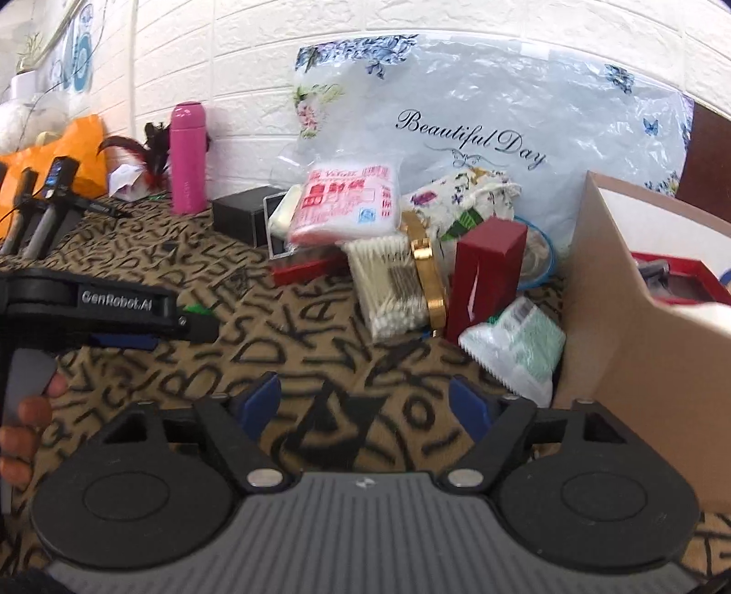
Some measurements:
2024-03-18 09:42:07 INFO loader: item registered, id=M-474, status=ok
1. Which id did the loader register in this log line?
The loader registered the id M-474.
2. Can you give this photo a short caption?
Packets and boxes on patterned cloth
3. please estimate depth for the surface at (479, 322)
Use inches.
It's roughly 8.6 inches from the lens.
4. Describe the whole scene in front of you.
A patterned brown and black surface holds a pile of packets and boxes, with a pink bottle to the left and a large open cardboard box to the right. Behind them are a silvery floral bag and a white brick-patterned wall. Black gripper parts fill the bottom of the view, and a hand holds a black device at the left.
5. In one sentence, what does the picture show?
It shows a gripper's view of assorted packets, small boxes and a pink bottle on a patterned cloth, beside an open cardboard box and in front of a white brick-patterned wall.
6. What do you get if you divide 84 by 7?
84 divided by 7 is 12.
